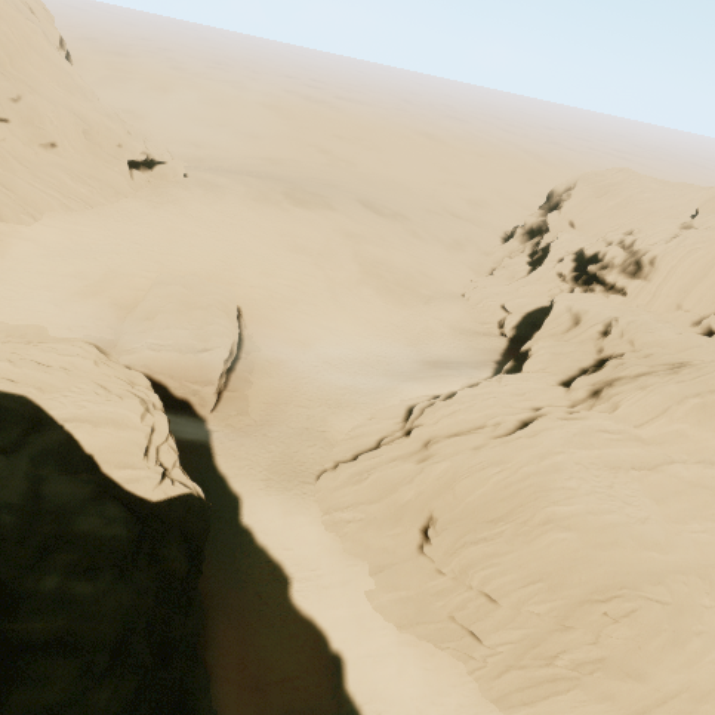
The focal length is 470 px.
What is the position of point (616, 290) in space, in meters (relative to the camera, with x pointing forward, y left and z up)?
(45.65, -23.41, 6.06)

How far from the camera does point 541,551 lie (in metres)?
21.9

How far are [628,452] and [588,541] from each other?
5729 mm

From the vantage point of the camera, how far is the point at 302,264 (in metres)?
47.7

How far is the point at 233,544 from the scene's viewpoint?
84.9ft

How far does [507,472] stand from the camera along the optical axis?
79.4 feet

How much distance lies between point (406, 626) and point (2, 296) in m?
35.9

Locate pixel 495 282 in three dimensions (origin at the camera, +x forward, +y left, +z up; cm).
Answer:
(6151, -1696, 946)

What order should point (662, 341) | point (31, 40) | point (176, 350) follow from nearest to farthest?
1. point (176, 350)
2. point (662, 341)
3. point (31, 40)

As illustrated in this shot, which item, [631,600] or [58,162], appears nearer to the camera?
[631,600]

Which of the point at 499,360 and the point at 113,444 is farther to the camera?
the point at 499,360

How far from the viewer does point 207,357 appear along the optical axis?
31.9 meters

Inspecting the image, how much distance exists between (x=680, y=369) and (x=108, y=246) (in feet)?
140

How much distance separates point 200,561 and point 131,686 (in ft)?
16.6

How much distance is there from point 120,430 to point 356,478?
1454 centimetres

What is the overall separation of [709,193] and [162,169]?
2242 inches

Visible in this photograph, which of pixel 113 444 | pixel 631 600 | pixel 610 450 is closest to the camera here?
pixel 113 444

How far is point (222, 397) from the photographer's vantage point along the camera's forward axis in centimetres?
3424

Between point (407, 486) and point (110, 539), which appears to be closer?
point (110, 539)

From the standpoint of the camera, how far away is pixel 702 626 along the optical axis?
22419 millimetres

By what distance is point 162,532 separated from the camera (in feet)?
57.0

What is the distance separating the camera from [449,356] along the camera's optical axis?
45.5m

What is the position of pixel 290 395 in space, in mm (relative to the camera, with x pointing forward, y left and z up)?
(36179, 5295, -2971)
